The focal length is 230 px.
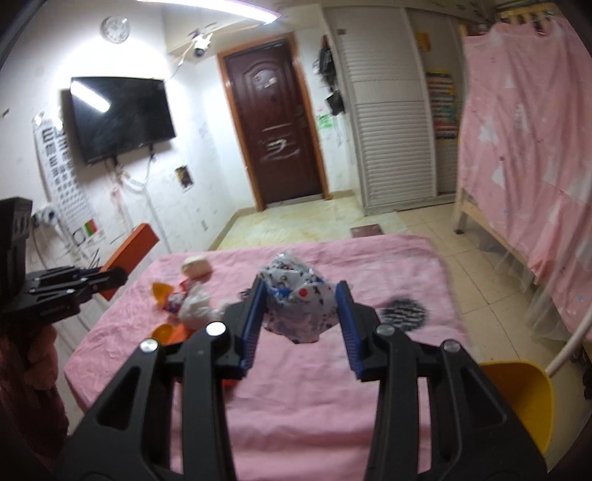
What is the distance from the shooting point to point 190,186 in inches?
73.63

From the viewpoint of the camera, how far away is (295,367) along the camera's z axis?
19.7 cm

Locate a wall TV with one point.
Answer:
(122, 118)

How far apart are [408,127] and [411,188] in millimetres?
587

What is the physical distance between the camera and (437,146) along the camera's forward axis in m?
1.764

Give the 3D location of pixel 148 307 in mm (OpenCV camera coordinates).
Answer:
(-265, 129, 320)

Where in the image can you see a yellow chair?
[518, 400]

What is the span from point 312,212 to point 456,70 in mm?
2202

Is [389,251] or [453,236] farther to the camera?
[453,236]

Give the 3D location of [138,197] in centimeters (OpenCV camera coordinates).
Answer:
(-106.4, -23.8, 121.6)

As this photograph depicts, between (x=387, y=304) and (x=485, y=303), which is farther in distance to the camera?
(x=485, y=303)

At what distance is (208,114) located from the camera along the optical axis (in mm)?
2259

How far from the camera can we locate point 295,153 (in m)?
2.560

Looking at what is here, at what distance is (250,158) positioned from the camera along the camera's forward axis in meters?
2.565

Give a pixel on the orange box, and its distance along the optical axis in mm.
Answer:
(130, 248), 182 mm

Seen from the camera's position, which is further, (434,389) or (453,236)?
(453,236)

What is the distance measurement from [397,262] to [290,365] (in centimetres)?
20.0

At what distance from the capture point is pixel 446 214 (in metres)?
1.785

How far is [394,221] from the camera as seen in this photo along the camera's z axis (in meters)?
1.916

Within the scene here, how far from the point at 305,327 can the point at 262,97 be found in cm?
273.1
